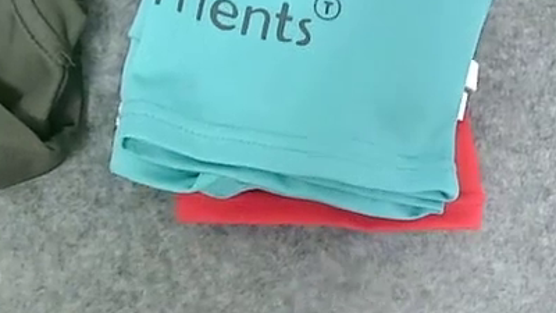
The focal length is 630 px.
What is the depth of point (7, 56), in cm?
26.8
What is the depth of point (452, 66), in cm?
27.8
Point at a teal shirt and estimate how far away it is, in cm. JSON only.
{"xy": [303, 39], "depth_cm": 26.7}
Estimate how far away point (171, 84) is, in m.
0.25
